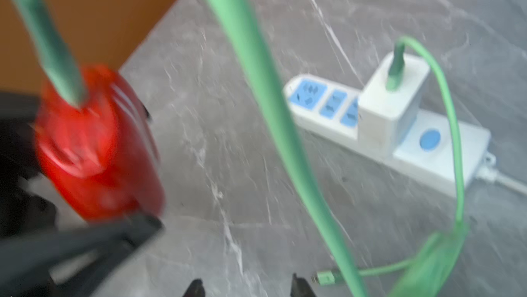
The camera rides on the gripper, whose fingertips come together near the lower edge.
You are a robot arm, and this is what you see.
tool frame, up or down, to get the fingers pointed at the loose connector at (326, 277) To aim directly at the loose connector at (326, 277), the end effector must shift, in its own frame, down.
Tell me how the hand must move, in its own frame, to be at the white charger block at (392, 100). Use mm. Move 102 mm right, 32 mm up and 117 mm forward.
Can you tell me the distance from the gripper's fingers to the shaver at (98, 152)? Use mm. The gap is 69 mm.
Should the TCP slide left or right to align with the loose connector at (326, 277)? Right, no doubt.
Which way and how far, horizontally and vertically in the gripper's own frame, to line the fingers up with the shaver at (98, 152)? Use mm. To center the shaver at (98, 152) on the tool axis, the gripper moves 48 mm left and 49 mm up.
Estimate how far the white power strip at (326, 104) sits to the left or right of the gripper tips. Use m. Something like 0.080 m right.
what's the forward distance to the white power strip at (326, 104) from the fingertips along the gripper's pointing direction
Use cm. Still 20.0 cm.
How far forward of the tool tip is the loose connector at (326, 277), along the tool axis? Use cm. Approx. 9.0 cm.
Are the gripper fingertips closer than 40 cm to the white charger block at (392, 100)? yep
